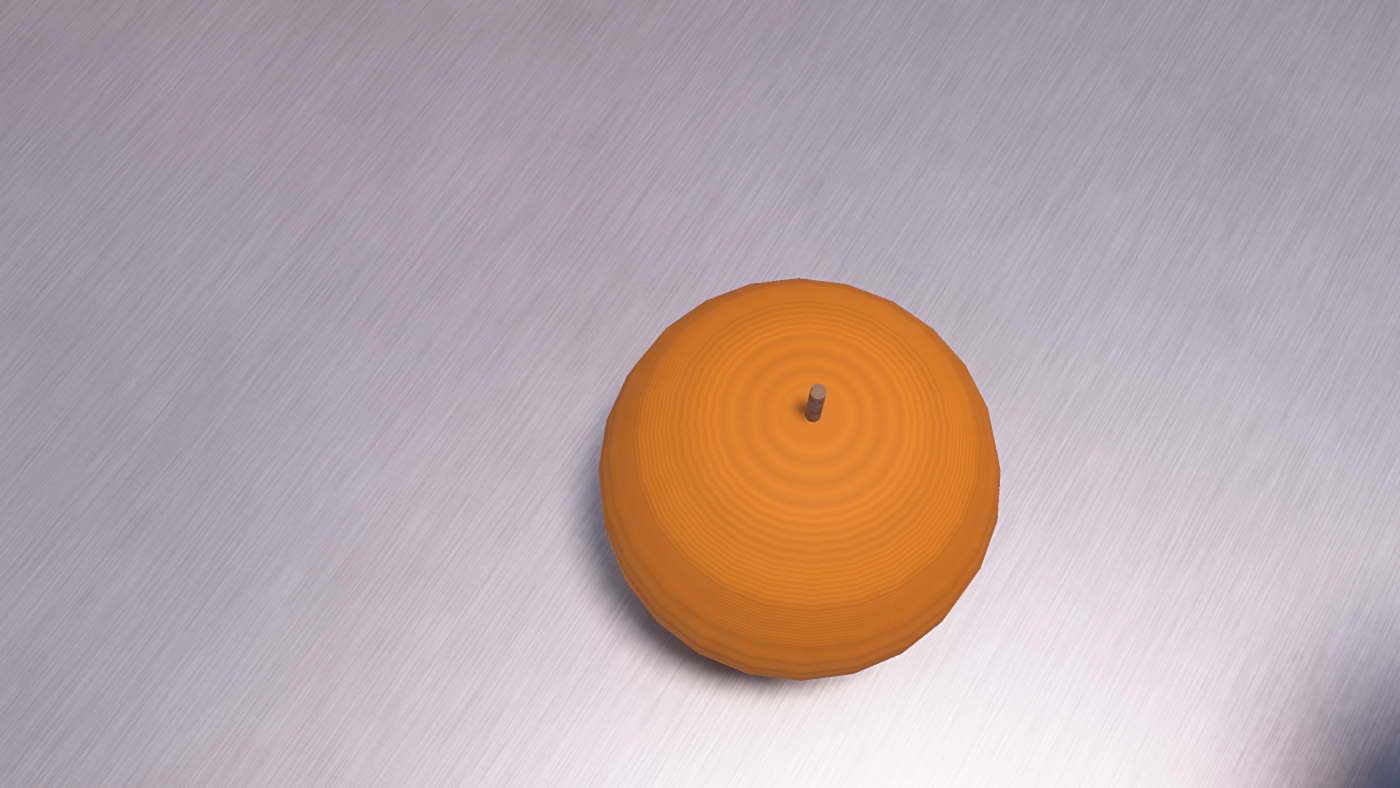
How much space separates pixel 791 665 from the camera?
249mm

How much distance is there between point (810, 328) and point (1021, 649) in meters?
0.085

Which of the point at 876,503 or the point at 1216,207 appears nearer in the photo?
the point at 876,503

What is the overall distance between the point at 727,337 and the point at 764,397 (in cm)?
1.4

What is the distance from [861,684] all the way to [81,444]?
160 mm

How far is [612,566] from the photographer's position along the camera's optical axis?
293mm

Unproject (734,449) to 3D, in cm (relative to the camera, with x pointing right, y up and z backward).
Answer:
(0.5, -0.9, -23.6)

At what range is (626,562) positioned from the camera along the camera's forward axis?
0.832 ft

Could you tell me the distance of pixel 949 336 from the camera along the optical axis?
0.311 metres

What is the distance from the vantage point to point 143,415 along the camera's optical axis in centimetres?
30.3

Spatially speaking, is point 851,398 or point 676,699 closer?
point 851,398

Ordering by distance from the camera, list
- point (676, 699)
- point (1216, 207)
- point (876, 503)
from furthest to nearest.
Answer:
point (1216, 207), point (676, 699), point (876, 503)

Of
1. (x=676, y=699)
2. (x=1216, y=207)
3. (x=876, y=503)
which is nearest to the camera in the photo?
(x=876, y=503)

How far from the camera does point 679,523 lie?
24.0 cm

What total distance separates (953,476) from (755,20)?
139 mm

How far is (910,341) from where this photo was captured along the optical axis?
9.77 inches

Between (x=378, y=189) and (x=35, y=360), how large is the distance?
7.7cm

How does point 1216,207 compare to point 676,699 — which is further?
point 1216,207

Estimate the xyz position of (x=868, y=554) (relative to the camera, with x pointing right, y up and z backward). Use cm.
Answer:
(2.6, -2.5, -23.5)

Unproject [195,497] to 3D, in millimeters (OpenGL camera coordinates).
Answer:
(-99, -20, -297)

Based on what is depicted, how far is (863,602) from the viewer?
0.238 meters

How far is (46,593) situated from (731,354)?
0.145 meters

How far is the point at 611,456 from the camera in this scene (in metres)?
0.253
